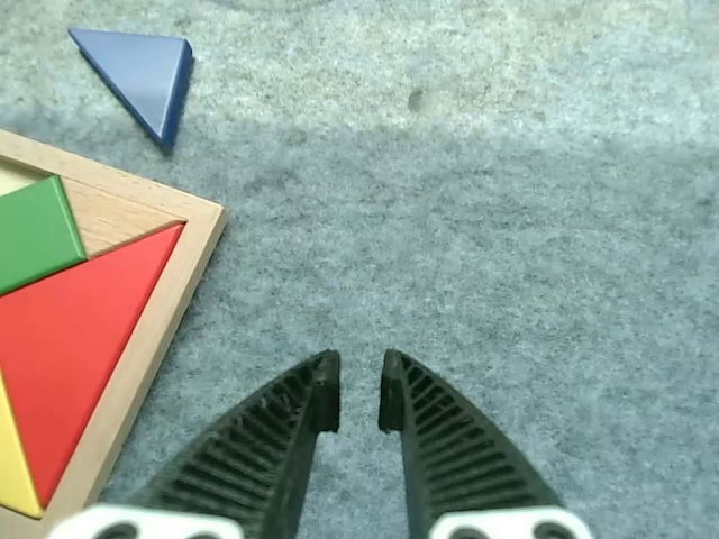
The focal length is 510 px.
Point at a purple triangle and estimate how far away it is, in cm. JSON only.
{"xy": [140, 67], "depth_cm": 19.3}
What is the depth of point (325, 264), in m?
0.181
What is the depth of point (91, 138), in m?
0.194
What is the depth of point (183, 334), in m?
0.172
